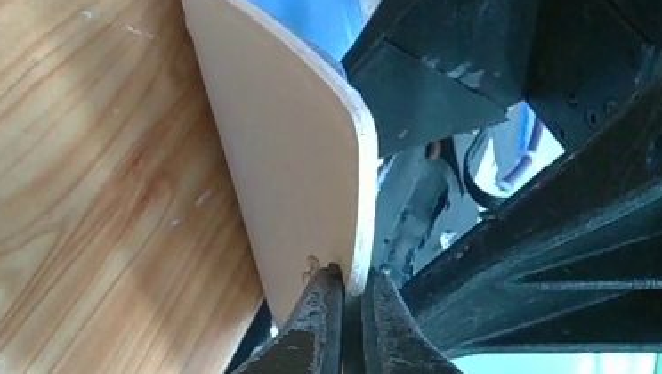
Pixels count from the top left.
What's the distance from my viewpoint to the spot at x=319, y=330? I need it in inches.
4.3
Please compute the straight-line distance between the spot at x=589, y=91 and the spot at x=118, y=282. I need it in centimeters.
12.0
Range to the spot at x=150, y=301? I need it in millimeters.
181
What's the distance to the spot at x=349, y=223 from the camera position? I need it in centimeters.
13.8
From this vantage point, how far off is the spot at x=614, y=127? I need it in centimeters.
13.8
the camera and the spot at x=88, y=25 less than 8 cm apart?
no
